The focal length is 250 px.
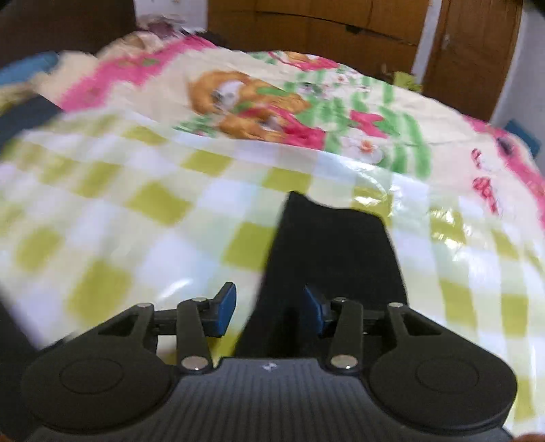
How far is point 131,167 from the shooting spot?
0.25 m

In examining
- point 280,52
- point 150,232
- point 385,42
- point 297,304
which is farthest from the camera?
point 385,42

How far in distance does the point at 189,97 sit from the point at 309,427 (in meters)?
0.53

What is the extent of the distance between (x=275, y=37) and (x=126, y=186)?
1.89 m

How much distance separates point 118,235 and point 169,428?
0.608 feet

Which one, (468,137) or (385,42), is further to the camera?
(385,42)

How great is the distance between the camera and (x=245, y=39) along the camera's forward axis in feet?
5.08

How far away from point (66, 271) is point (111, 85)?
483 mm

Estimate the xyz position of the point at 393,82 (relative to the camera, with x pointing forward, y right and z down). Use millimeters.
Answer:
(1302, 810, -967)

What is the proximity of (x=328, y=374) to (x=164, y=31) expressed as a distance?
59.34 inches

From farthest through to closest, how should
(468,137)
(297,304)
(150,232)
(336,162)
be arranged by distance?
(468,137), (336,162), (150,232), (297,304)

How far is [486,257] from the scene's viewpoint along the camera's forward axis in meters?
0.22

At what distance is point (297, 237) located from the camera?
20.1 centimetres

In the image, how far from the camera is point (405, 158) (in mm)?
322

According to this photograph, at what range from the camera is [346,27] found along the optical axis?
1.29 m

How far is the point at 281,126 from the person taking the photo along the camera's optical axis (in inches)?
13.80

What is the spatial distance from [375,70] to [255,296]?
194.2cm

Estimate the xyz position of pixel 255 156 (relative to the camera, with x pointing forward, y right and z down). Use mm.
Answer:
(311, -17, -93)

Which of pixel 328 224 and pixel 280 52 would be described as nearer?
pixel 328 224

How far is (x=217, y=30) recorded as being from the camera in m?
1.52

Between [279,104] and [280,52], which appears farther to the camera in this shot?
[280,52]

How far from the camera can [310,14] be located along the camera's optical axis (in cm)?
128.8

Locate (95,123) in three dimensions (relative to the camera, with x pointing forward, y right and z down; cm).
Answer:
(31.4, -28.3, -17.3)
